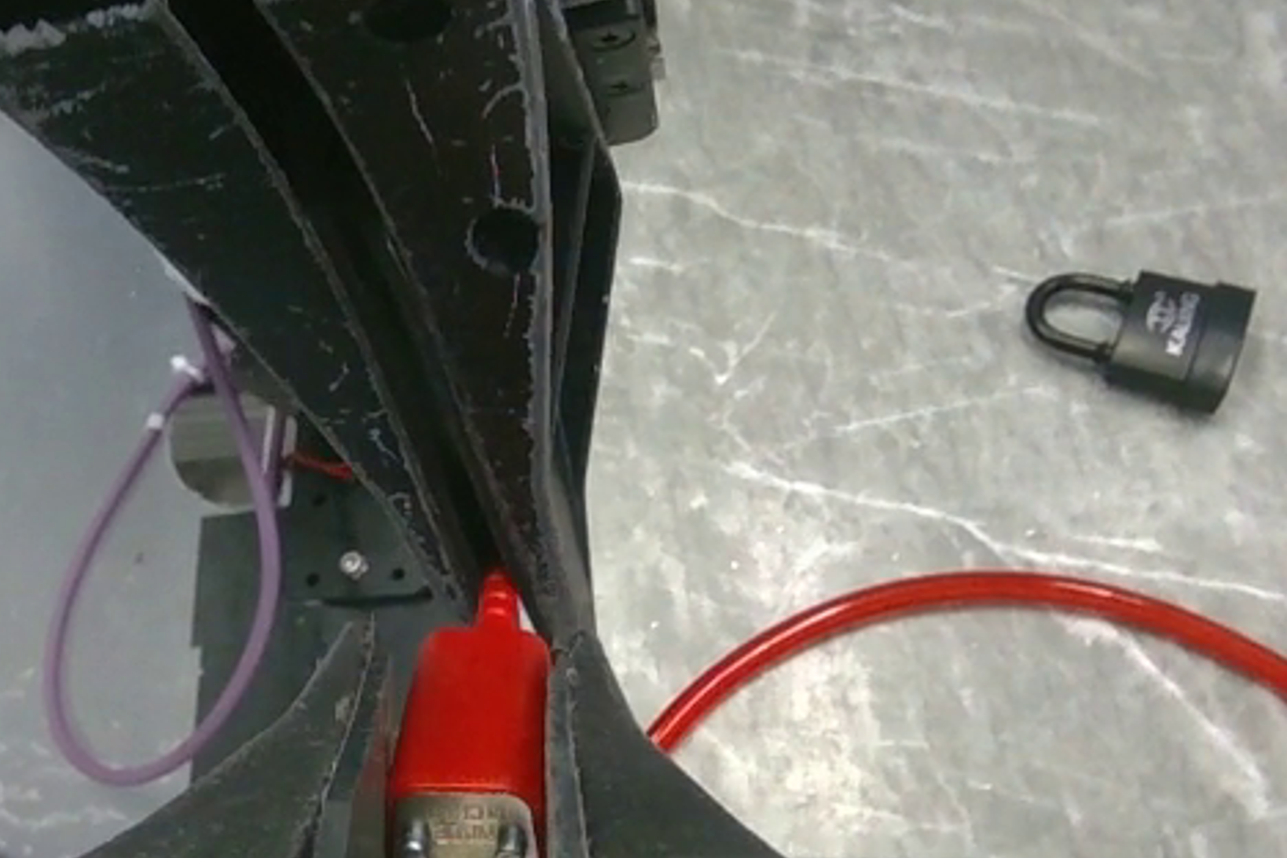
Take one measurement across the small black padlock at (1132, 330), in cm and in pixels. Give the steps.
True span ~ 5.2 cm
Edges: (1118, 386), (1148, 274)
Span in the image = sqrt((1148 - 1118)**2 + (386 - 274)**2) = 116 px
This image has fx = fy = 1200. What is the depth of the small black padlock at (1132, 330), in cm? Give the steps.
Depth = focal length * true span / span in the image = 1200 * 5.2 / 116 = 53.8 cm
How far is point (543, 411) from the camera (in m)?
0.15
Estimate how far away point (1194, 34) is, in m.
0.60
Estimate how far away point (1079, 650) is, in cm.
48.8
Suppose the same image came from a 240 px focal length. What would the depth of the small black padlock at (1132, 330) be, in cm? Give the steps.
Depth = focal length * true span / span in the image = 240 * 5.2 / 116 = 10.8 cm
